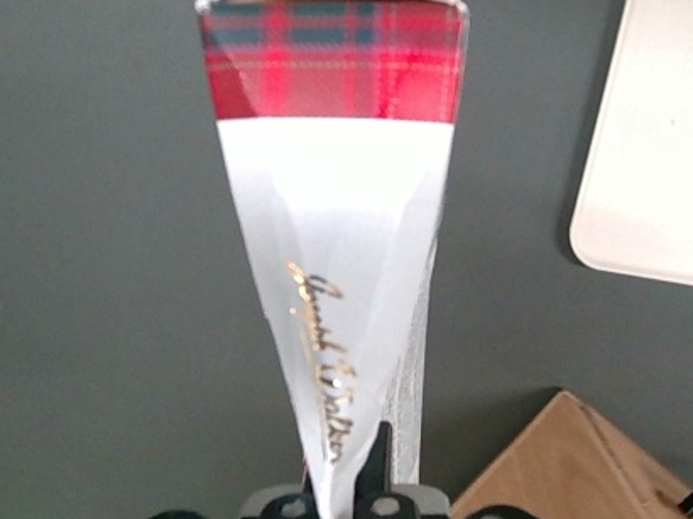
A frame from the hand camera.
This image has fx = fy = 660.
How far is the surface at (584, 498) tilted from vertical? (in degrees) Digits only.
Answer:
0
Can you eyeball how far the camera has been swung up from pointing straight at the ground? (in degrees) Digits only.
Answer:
16
